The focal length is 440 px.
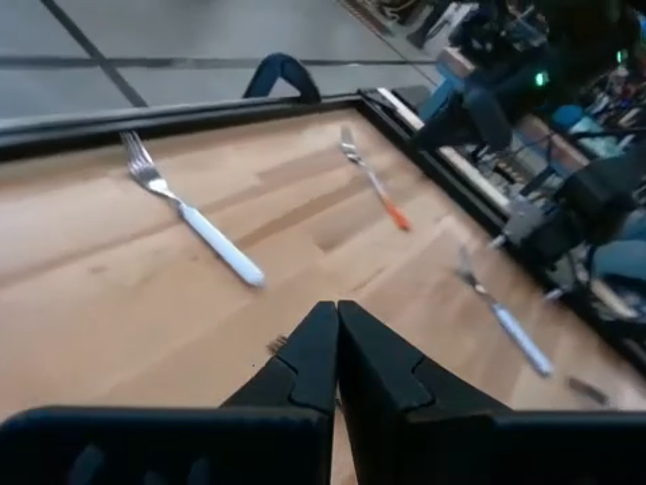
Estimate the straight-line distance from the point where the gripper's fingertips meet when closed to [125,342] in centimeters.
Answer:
20.7

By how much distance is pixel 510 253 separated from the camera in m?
0.665

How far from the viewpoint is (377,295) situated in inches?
17.08

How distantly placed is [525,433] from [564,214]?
2.208ft

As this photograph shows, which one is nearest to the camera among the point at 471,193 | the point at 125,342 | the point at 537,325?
the point at 125,342

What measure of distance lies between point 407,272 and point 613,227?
0.999ft

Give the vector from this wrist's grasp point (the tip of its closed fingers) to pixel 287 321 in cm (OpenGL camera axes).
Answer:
(-3.3, -4.3, -24.0)

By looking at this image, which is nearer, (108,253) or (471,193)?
(108,253)

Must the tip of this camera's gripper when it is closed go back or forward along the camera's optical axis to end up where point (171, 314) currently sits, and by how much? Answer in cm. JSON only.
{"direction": "forward", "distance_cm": 18.7}

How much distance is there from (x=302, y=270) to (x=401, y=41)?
5336mm

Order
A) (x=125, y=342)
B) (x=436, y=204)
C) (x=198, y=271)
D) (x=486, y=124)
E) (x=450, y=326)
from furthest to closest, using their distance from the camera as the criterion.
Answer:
(x=436, y=204)
(x=450, y=326)
(x=486, y=124)
(x=198, y=271)
(x=125, y=342)

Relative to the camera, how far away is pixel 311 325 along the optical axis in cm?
8.8

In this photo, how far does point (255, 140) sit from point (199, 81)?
1981 millimetres

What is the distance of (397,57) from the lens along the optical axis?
4.679m

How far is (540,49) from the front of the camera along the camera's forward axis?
397 mm

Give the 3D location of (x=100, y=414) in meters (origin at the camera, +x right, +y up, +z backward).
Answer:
(-0.018, -0.014, -0.033)

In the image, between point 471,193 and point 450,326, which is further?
point 471,193

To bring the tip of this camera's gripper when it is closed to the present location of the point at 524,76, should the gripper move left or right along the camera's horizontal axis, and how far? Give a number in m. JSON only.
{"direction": "right", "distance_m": 0.177}

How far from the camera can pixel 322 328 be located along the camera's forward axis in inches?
3.40

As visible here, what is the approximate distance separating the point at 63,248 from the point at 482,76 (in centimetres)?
37.7

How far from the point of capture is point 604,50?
38.4 cm

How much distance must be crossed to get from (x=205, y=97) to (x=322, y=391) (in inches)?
91.33

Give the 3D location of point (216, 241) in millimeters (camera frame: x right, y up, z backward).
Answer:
(-89, 0, -356)

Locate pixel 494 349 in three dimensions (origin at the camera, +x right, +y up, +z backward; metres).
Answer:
(0.184, -0.116, -0.478)

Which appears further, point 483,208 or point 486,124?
point 483,208

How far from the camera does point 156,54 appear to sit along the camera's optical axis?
7.199 ft

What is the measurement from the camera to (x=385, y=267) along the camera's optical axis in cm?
47.3
